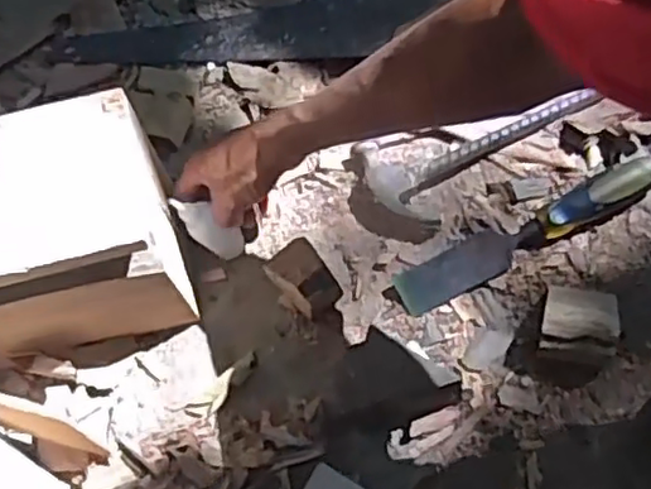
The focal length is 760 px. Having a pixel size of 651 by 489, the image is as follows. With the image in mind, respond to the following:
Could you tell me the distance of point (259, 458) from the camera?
1.929 ft

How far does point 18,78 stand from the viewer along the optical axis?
767 millimetres

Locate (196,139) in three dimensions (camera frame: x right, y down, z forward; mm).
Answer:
(-125, -102, 733)

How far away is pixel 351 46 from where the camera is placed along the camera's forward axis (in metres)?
0.714

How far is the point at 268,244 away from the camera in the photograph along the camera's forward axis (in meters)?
0.679

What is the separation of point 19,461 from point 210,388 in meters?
0.151

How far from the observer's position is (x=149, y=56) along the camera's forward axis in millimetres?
760

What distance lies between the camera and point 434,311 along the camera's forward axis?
631 mm

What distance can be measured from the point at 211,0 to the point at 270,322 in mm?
356

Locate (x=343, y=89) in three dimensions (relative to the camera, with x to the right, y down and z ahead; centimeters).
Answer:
(1.2, -10.4, 50.5)

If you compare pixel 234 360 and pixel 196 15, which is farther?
pixel 196 15

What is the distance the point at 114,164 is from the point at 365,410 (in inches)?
10.57

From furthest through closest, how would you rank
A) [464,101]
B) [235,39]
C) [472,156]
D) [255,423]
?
[235,39] > [472,156] > [255,423] > [464,101]

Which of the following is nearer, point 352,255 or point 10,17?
point 352,255

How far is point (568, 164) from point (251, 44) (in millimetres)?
323

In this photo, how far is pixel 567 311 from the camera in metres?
0.581

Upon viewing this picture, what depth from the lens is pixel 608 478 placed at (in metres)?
0.554

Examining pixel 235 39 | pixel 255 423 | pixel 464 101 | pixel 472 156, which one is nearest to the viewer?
pixel 464 101

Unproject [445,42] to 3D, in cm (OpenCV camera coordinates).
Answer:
(7.0, -11.7, 43.4)

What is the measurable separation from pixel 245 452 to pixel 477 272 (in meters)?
0.237

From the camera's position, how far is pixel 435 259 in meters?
0.641

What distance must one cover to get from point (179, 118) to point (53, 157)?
7.78 inches

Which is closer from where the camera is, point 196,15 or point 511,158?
point 511,158
